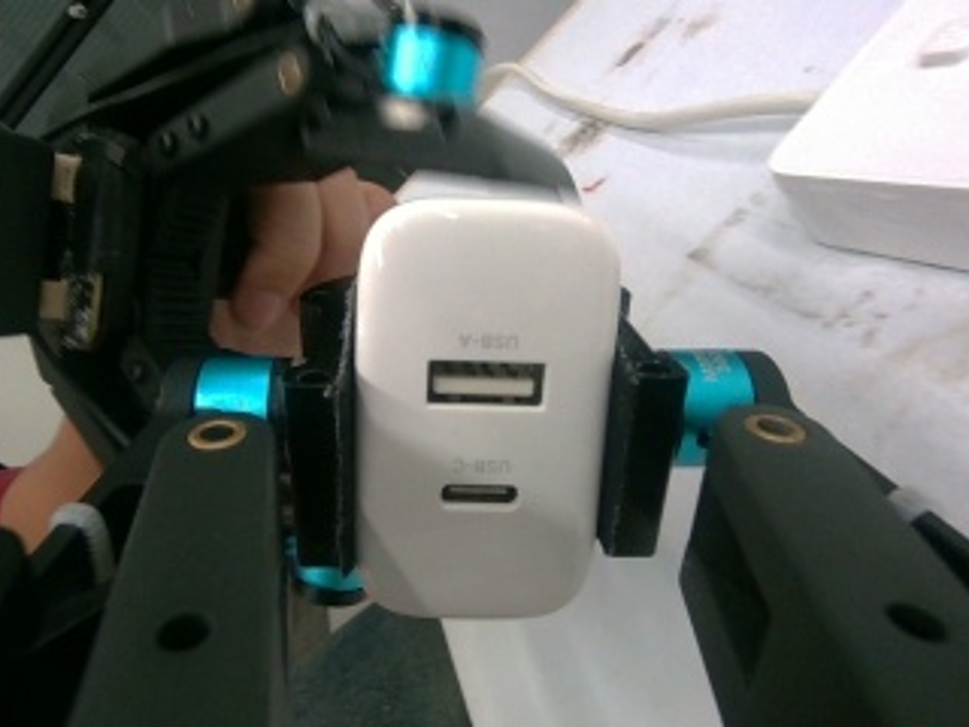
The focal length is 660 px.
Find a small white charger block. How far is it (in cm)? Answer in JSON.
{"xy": [489, 280], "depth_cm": 8.0}
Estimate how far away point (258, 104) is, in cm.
11.7
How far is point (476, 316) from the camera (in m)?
0.081
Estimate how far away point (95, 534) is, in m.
0.068
